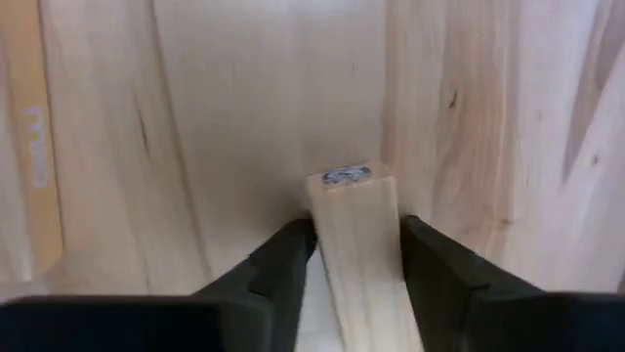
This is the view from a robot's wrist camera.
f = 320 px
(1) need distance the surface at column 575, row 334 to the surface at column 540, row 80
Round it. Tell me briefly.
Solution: Approximately 9 centimeters.
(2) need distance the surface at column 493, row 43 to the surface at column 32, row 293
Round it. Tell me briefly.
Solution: Approximately 16 centimeters.
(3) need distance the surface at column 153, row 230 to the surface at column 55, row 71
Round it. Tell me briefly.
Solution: Approximately 5 centimeters.
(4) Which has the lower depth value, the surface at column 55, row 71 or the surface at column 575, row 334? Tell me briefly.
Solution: the surface at column 575, row 334
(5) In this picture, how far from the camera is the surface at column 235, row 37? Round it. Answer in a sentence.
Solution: The camera is 8 centimeters from the surface at column 235, row 37.
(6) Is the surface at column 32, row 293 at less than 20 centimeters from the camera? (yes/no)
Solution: Yes.
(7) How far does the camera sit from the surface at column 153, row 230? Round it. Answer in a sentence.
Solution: I'd say 10 centimeters.
